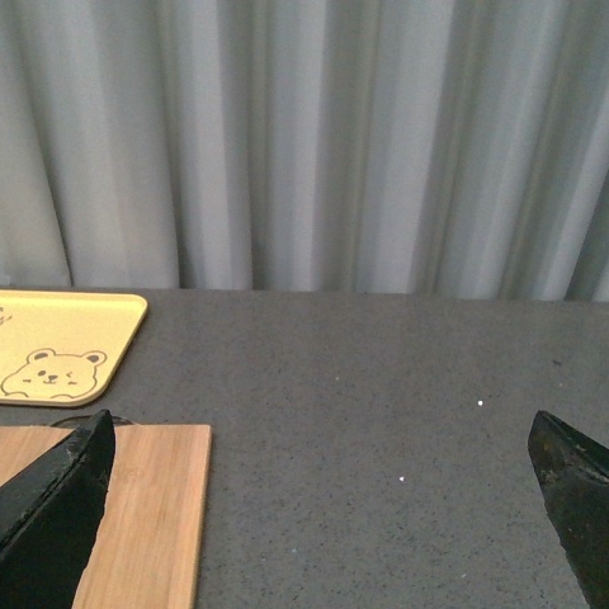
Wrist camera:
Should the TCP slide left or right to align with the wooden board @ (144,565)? left
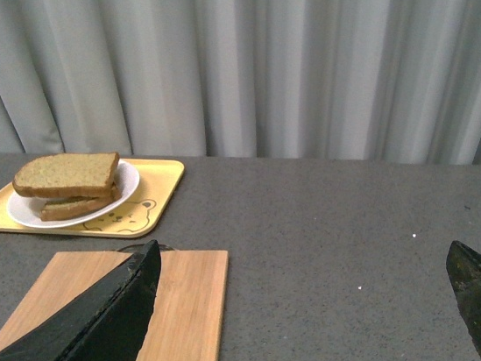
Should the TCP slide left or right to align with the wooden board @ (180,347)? left
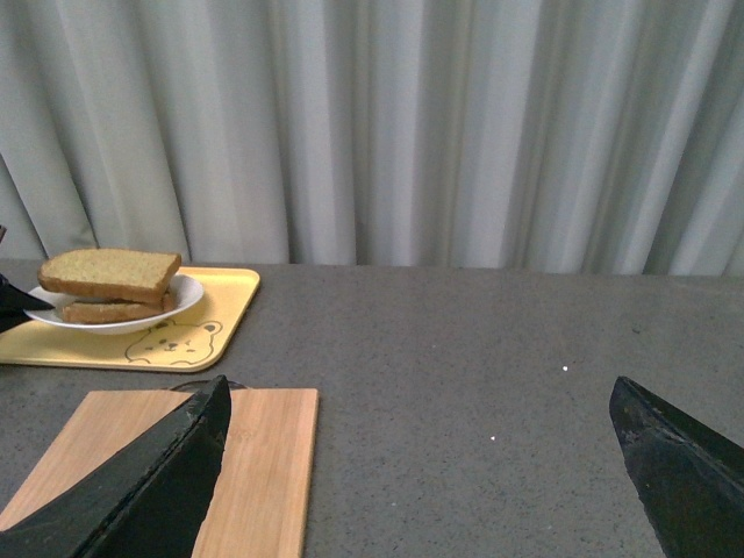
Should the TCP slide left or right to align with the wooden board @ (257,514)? left
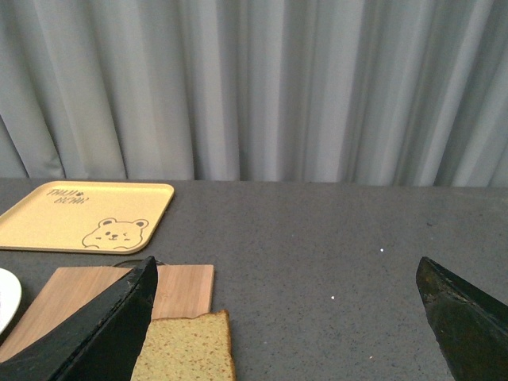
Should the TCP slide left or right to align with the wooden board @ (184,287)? left
